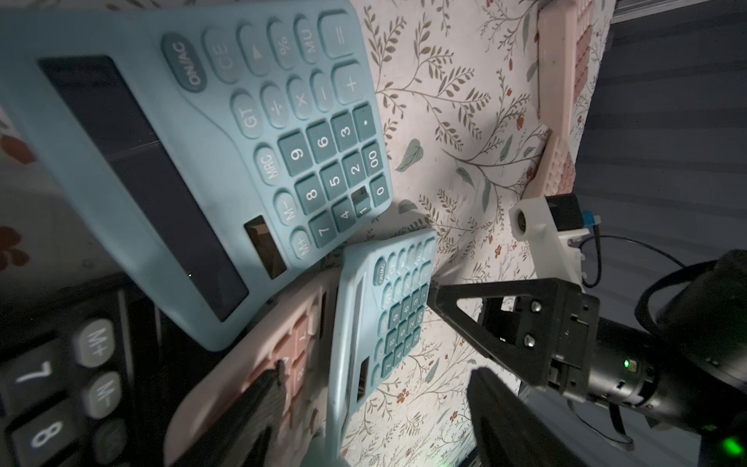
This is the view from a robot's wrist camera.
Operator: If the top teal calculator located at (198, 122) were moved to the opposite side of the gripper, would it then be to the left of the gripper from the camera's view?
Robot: No
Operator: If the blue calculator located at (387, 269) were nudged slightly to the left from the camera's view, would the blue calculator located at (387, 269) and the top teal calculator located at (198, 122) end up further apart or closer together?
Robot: Closer together
